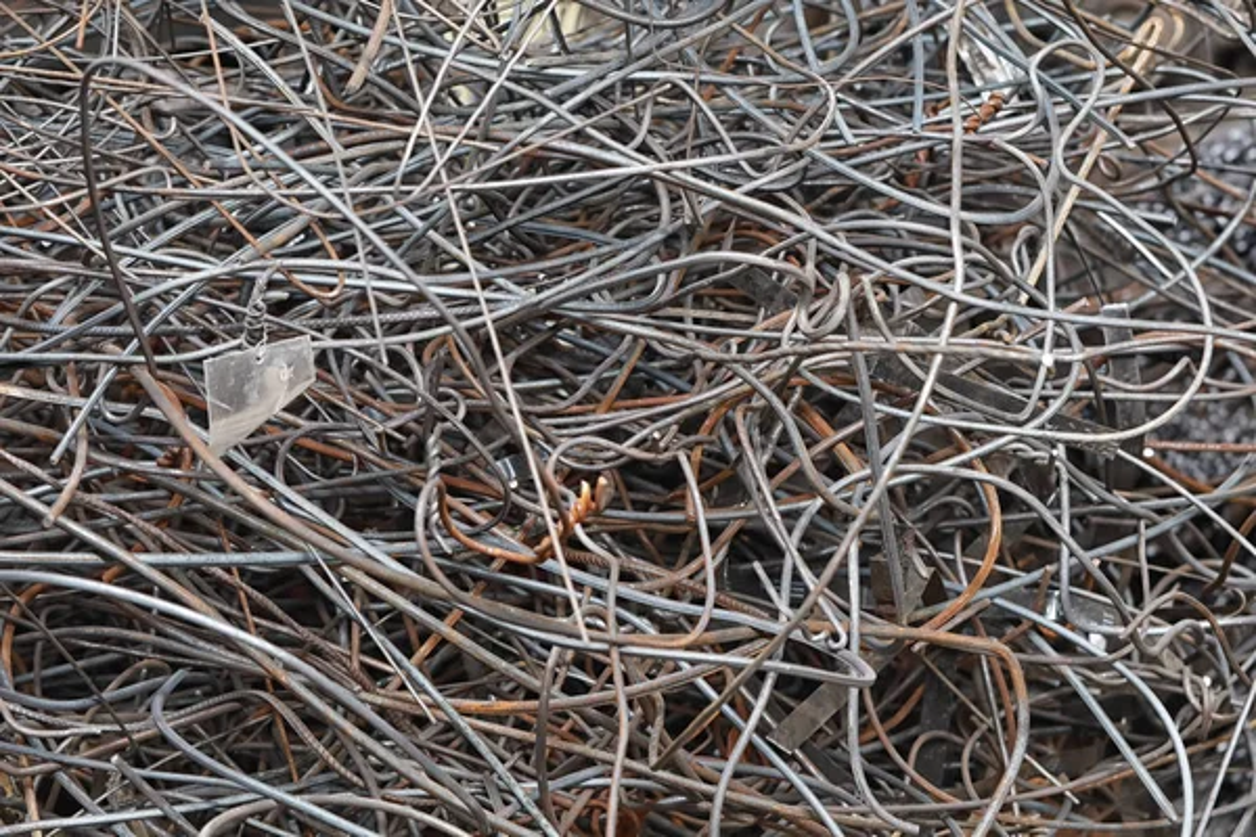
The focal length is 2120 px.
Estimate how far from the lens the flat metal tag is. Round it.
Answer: 1.6 metres
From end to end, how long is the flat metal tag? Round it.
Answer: 0.1 metres
